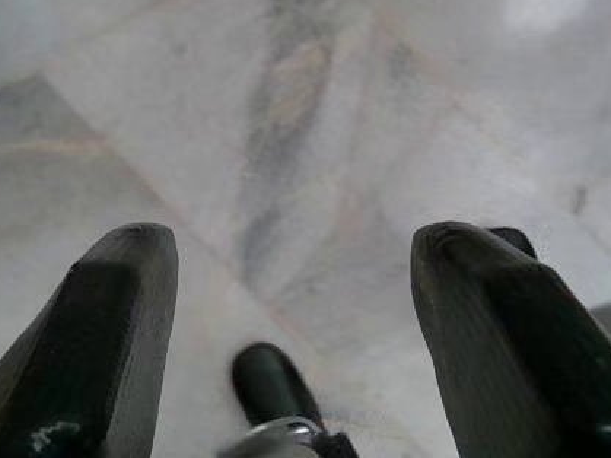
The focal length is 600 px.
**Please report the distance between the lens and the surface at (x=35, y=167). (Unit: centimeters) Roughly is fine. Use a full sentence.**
The depth of the surface at (x=35, y=167) is 61 cm.

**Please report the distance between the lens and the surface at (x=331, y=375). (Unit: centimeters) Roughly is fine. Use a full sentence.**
The depth of the surface at (x=331, y=375) is 64 cm.

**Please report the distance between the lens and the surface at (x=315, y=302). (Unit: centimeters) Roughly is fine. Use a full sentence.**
The depth of the surface at (x=315, y=302) is 64 cm.

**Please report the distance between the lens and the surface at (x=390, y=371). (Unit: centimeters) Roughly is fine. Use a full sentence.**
The depth of the surface at (x=390, y=371) is 65 cm.

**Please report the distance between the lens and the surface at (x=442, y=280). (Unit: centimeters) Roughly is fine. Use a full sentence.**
The depth of the surface at (x=442, y=280) is 9 cm.

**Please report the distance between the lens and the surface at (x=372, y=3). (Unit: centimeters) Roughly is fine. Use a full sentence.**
The depth of the surface at (x=372, y=3) is 67 cm.

